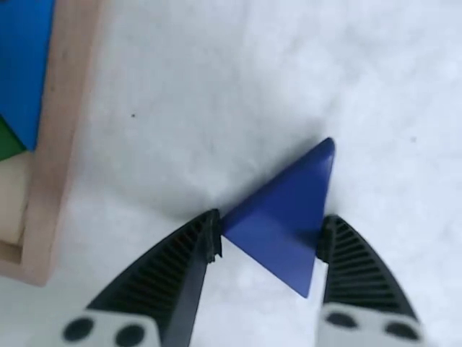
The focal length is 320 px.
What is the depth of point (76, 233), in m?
0.120
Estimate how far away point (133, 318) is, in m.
0.076
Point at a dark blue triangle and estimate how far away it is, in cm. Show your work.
Location: (275, 225)
Edges: (242, 202), (322, 218)
Apparent span = √((322 − 242)² + (218 − 202)²) = 82 px
Physical span ≈ 2.6 cm
Depth = focal length × physical span / apparent span = 320 × 2.6 / 82 = 10.1 cm
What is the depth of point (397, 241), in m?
0.117
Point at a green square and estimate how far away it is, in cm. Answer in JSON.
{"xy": [11, 146], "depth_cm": 8.9}
